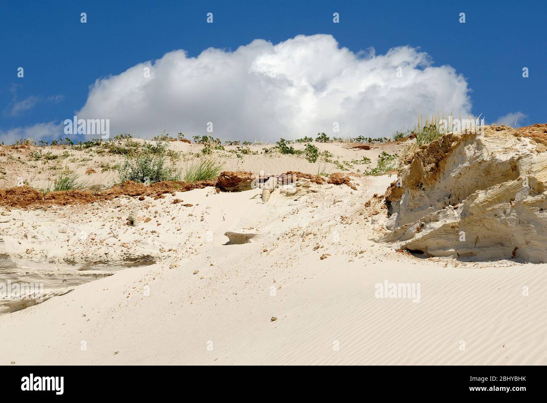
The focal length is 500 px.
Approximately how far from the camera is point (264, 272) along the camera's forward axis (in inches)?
393

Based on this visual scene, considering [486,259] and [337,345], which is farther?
[486,259]

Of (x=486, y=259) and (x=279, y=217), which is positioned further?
(x=279, y=217)

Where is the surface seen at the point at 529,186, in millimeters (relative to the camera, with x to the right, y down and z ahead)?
(3705, -213, 7227)

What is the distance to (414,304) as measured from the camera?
6.56 m

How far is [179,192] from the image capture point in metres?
14.5

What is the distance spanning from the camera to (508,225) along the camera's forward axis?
291 inches

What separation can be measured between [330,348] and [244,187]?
920 centimetres

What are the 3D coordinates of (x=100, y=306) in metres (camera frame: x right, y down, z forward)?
(-3.66, 2.21, 10.55)

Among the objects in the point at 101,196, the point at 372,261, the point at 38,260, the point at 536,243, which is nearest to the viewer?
the point at 536,243

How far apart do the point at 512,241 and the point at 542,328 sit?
267 centimetres

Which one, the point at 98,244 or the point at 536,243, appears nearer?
the point at 536,243

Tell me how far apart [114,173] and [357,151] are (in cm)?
1407

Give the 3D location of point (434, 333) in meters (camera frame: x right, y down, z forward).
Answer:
(1.80, 1.48, 5.59)

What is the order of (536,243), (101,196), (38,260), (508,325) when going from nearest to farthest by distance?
(508,325), (536,243), (38,260), (101,196)

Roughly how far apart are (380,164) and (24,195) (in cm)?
1379

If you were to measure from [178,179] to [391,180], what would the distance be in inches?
298

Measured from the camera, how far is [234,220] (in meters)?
13.3

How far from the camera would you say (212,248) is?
12.0m

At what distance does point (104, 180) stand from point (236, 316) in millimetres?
15546

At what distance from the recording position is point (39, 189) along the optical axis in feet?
52.4

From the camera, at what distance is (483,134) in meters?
8.81
